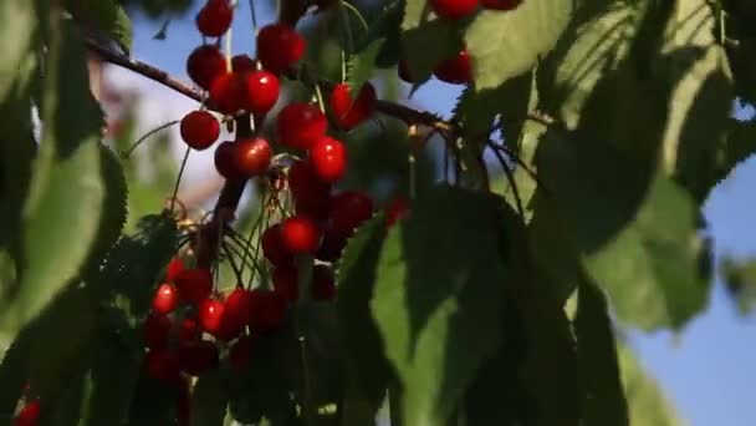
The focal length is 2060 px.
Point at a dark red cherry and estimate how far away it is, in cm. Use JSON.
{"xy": [279, 47], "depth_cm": 89.6}
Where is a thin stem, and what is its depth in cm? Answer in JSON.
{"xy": [147, 136], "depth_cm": 103.3}
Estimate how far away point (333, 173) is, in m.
0.88
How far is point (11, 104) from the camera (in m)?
0.73
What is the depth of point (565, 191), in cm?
74.4
